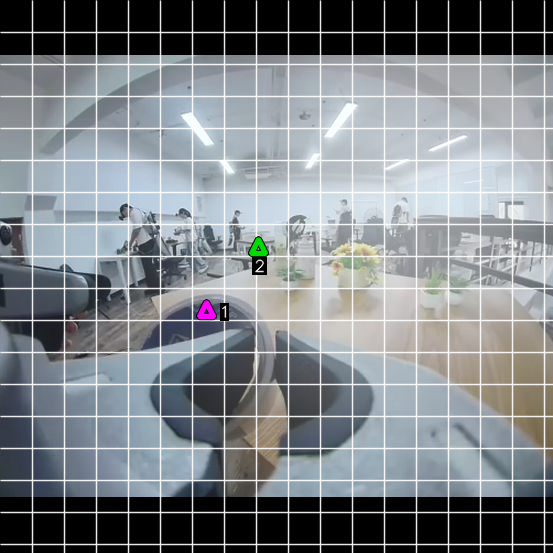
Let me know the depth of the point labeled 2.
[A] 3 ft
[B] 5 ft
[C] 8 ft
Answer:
[C] 8 ft
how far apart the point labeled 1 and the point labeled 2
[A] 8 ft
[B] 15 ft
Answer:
[A] 8 ft
